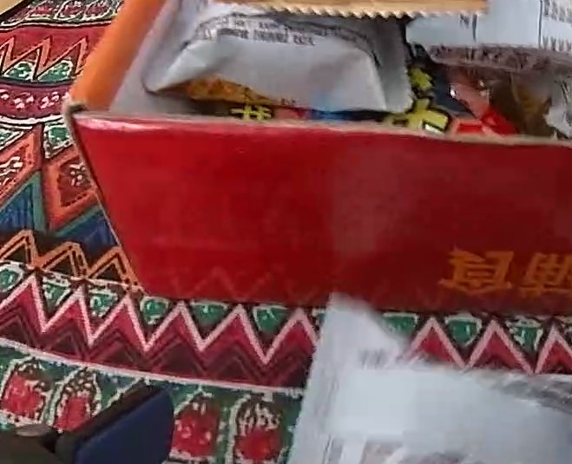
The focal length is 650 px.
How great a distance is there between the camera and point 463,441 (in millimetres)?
139

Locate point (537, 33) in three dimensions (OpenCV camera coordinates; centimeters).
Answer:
(6.4, -5.2, 15.4)

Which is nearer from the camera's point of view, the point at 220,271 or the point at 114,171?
the point at 114,171

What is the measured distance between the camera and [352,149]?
0.13 metres

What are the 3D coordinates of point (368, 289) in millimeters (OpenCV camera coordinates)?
(22, 15, 172)

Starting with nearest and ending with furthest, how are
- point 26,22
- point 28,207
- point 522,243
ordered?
point 522,243, point 28,207, point 26,22

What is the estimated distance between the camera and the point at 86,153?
0.15 metres

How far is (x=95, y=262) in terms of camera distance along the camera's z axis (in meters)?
0.20

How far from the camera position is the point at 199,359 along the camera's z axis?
0.582 feet

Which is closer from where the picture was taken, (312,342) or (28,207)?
(312,342)

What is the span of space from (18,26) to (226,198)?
23.3 centimetres

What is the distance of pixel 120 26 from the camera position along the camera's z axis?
16.1 centimetres

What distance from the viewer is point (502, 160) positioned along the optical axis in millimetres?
126

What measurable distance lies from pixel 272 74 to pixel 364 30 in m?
0.03

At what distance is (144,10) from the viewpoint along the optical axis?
0.17 meters

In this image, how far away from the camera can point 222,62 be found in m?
0.17

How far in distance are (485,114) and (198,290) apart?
0.309 feet

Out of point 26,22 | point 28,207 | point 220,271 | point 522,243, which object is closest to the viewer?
point 522,243

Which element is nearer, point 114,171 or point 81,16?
point 114,171

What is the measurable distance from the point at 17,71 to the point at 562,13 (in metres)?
0.24

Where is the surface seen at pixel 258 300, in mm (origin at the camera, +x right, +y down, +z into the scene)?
(-8, 20, 186)

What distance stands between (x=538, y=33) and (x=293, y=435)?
0.401 feet
